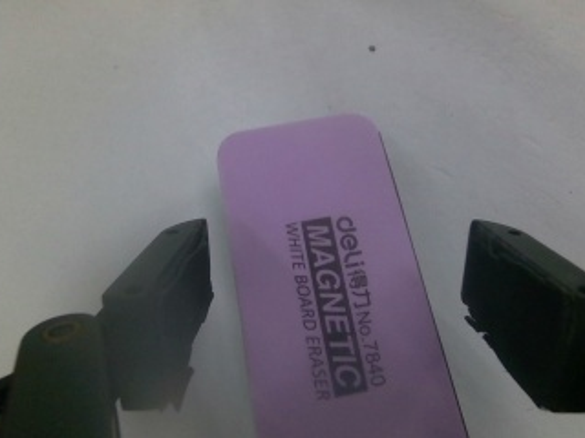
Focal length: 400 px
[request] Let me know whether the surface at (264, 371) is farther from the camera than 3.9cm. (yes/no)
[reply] yes
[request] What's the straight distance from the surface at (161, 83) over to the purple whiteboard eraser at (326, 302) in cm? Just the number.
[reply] 12.2
